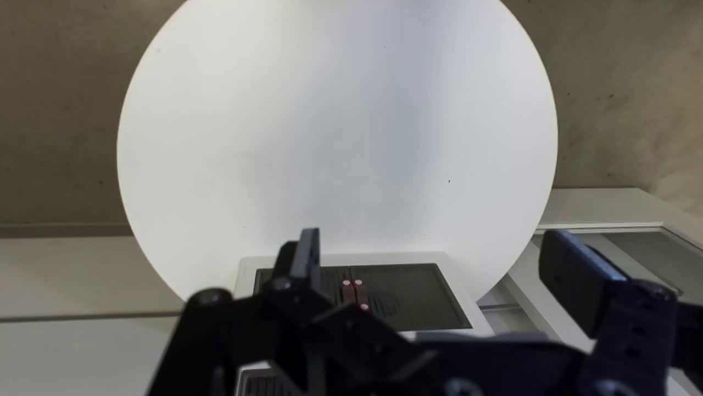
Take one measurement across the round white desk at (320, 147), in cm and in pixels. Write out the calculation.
Physical size: about 91.1 cm
Endpoints: (118, 126), (554, 172)
Apparent size = sqrt((554 - 118)^2 + (172 - 126)^2) = 438 px
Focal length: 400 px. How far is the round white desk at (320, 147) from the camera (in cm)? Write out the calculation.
Distance from the camera = focal length * physical size / apparent size = 400 * 91.1 / 438 = 83.2 cm
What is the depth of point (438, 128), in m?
0.826
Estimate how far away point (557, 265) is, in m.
0.148
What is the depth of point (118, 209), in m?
1.587
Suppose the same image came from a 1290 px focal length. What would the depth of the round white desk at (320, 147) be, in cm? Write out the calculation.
Distance from the camera = focal length * physical size / apparent size = 1290 * 91.1 / 438 = 268.3 cm
